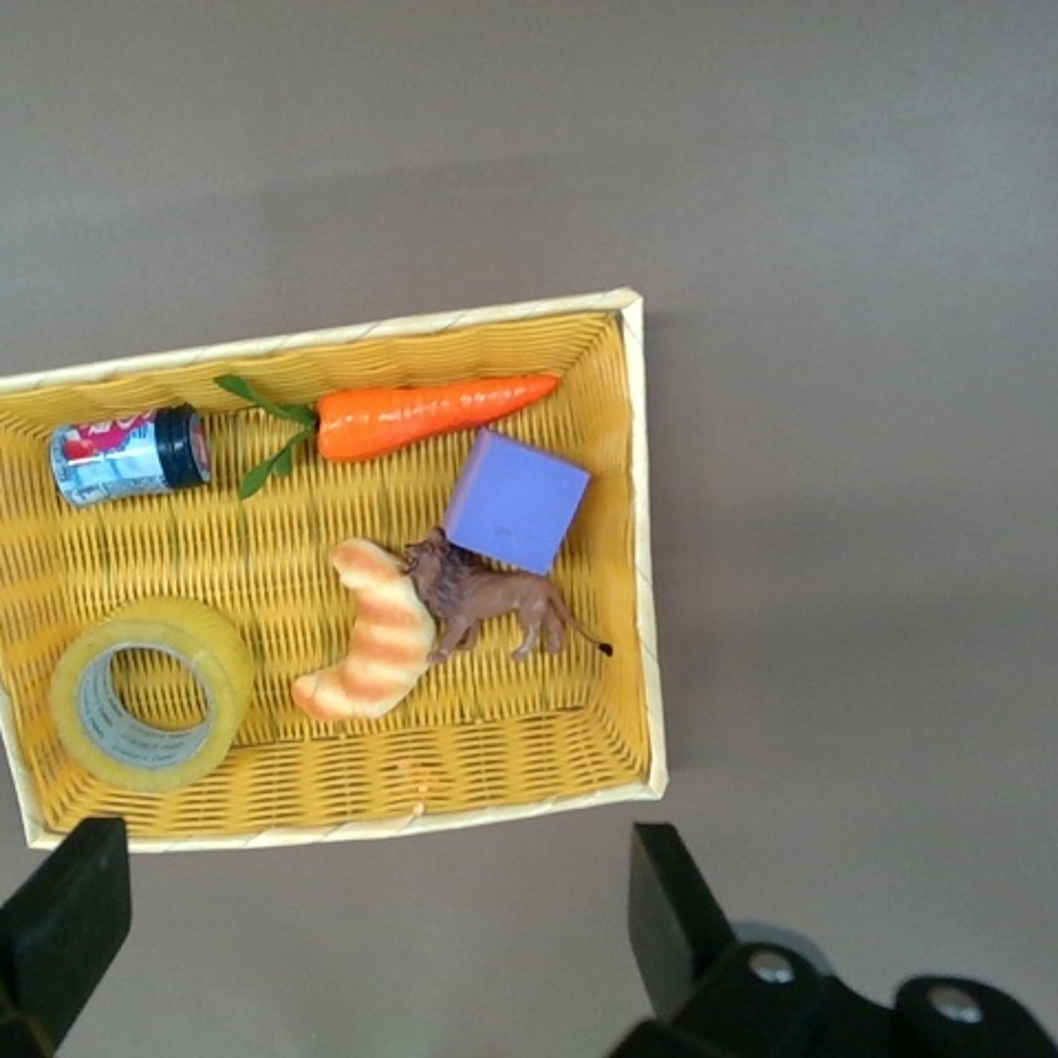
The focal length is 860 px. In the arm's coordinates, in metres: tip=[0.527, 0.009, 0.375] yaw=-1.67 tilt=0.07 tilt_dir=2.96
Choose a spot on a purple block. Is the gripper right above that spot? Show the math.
Purple block: pixel (514, 501)
Where the gripper would land: (423, 520)
Offset right in the picture ≈ 0.050 m
Offset up in the picture ≈ 0.021 m
Picture right, in the arm's axes = (cos(yaw), sin(yaw)) = (cos(-1.67), sin(-1.67)) = (-0.099, -0.995)
Picture up, in the arm's axes = (-sin(yaw), cos(yaw)) = (0.995, -0.099)
Move = offset right · picture right + offset up · picture up = 0.050 · (-0.099, -0.995) + 0.021 · (0.995, -0.099) = (0.016, -0.052) m
New position = tip + move = (0.527, 0.009) + (0.016, -0.052) = (0.543, -0.043) m
Distance to move = √(0.016² + (-0.052)²) = 0.054 m
Lined up (within 0.02 m)? 0.054 ≥ 0.02, so no
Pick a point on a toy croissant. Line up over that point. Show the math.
Toy croissant: pixel (391, 638)
Where the gripper would land: (423, 520)
Offset right in the picture ≈ -0.020 m
Offset up in the picture ≈ -0.065 m
Picture right, in the arm's axes = (cos(yaw), sin(yaw)) = (cos(-1.67), sin(-1.67)) = (-0.099, -0.995)
Picture up, in the arm's axes = (-sin(yaw), cos(yaw)) = (0.995, -0.099)
Move = offset right · picture right + offset up · picture up = -0.020 · (-0.099, -0.995) + (-0.065) · (0.995, -0.099) = (-0.063, 0.026) m
New position = tip + move = (0.527, 0.009) + (-0.063, 0.026) = (0.464, 0.035) m
Distance to move = √((-0.063)² + 0.026²) = 0.068 m
Lined up already (within 0.02 m)? 0.068 ≥ 0.02, so no
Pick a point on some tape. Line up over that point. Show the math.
Tape: pixel (137, 754)
Where the gripper would land: (423, 520)
Offset right in the picture ≈ -0.178 m
Offset up in the picture ≈ -0.140 m
Picture right, in the arm's axes = (cos(yaw), sin(yaw)) = (cos(-1.67), sin(-1.67)) = (-0.099, -0.995)
Picture up, in the arm's axes = (-sin(yaw), cos(yaw)) = (0.995, -0.099)
Move = offset right · picture right + offset up · picture up = -0.178 · (-0.099, -0.995) + (-0.140) · (0.995, -0.099) = (-0.122, 0.191) m
New position = tip + move = (0.527, 0.009) + (-0.122, 0.191) = (0.405, 0.200) m
Distance to move = √((-0.122)² + 0.191²) = 0.227 m
Lined up already (within 0.02 m)? 0.227 ≥ 0.02, so no
